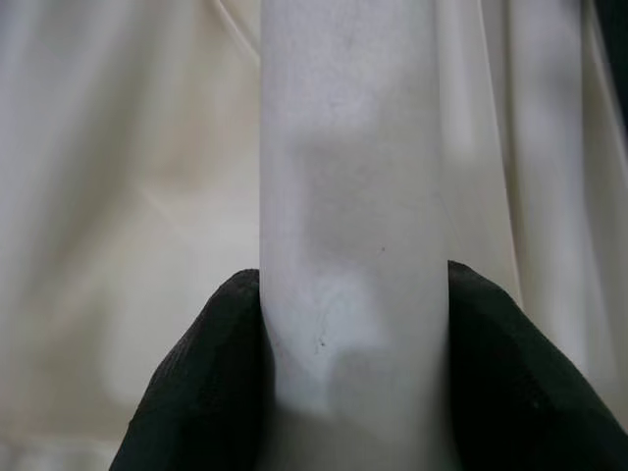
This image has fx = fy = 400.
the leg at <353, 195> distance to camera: 67 mm
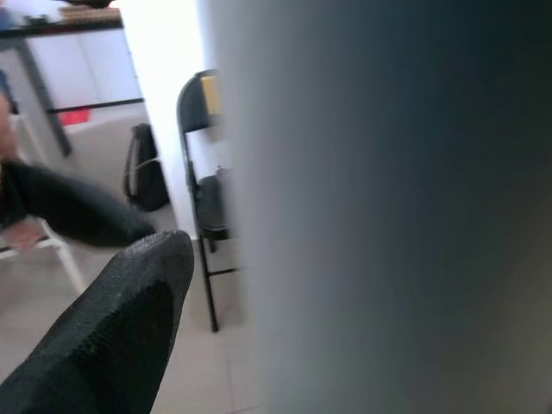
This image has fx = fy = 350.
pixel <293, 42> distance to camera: 81 mm
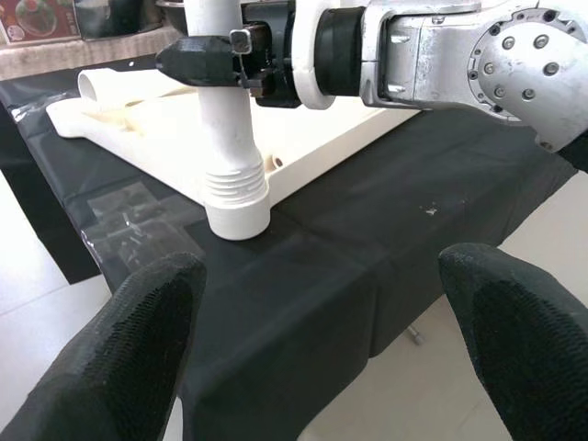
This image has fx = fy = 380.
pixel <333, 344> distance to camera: 260 mm
